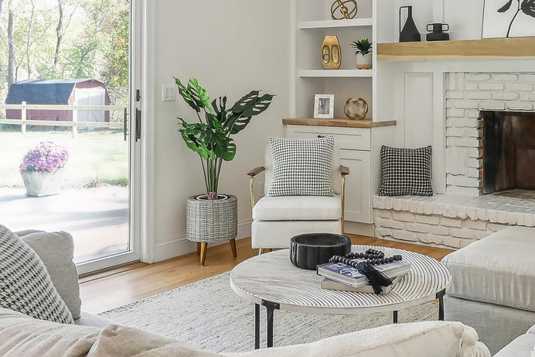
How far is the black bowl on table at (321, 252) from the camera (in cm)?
292.4
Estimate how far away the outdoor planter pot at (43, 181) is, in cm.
414.5
